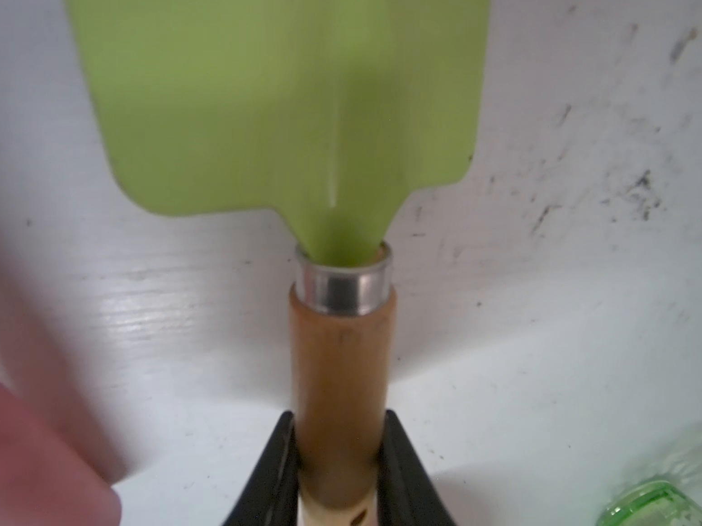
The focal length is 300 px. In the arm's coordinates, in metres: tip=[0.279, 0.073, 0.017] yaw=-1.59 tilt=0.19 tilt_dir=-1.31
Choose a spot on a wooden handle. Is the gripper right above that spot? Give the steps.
Wooden handle: at (340, 481)
Spot straight below the gripper: (335, 426)
Gap right in the image ≈ -0.003 m
Gap up in the image ≈ 0.008 m (measured parallel to the ground, though from here the point appears below the landing spot)
Image right, in the arm's axes = (cos(yaw), sin(yaw)) = (cos(-1.59), sin(-1.59)) = (-0.019, -1.000)
Image up, in the arm's axes = (-sin(yaw), cos(yaw)) = (1.000, -0.019)
Move = gap right × image right + gap up × image up = -0.003 × (-0.019, -1.000) + 0.008 × (1.000, -0.019) = (0.008, 0.003) m
Goal = tip + move = (0.279, 0.073) + (0.008, 0.003) = (0.287, 0.076) m
Length of the move = √(0.008² + 0.003²) = 0.009 m
Lined up (within 0.02 m)? 0.009 < 0.02, so yes
